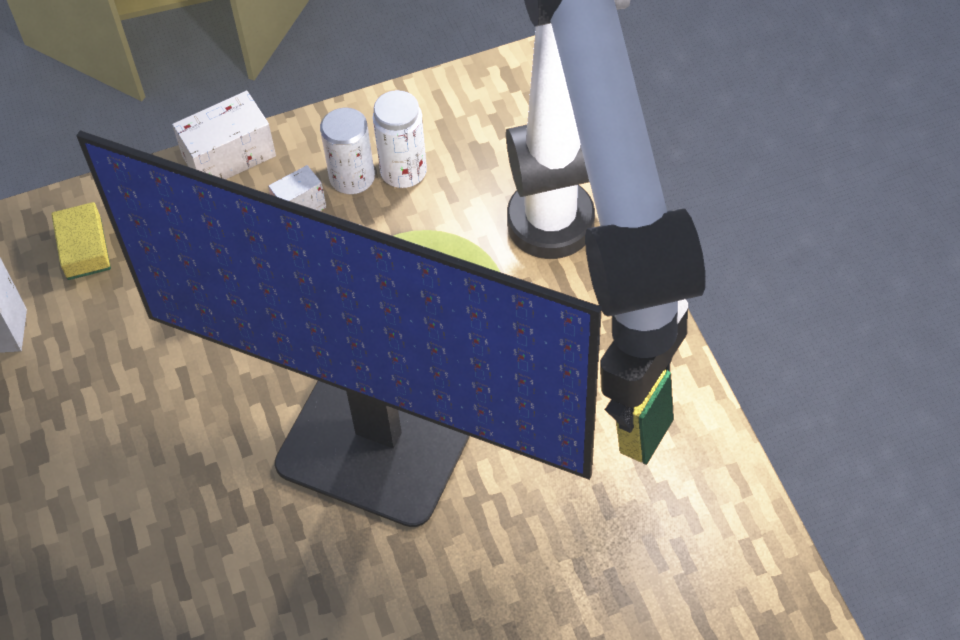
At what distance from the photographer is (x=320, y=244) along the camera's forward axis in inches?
65.52

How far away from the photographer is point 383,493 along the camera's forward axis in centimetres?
200.9

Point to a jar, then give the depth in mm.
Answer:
(399,139), 2178 mm

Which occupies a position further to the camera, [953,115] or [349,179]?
[953,115]

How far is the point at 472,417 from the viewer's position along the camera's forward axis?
6.074ft

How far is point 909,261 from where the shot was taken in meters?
3.113

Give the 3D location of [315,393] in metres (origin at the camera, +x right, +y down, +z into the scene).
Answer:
(-0.218, 0.097, 2.090)

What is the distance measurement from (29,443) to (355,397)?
0.456 m

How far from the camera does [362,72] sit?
3421 mm

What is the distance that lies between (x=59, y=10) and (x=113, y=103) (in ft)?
0.752

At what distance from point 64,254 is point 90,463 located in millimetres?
314

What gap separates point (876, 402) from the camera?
294.8 cm

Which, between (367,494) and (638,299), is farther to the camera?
(367,494)

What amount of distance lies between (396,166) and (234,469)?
1.614 ft

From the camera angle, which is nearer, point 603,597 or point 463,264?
point 463,264

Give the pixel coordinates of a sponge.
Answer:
(80, 241)

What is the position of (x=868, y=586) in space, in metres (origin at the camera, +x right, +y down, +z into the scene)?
(0.677, 0.465, 2.756)

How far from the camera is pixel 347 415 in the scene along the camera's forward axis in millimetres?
2071

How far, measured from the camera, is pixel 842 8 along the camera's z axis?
11.390 feet
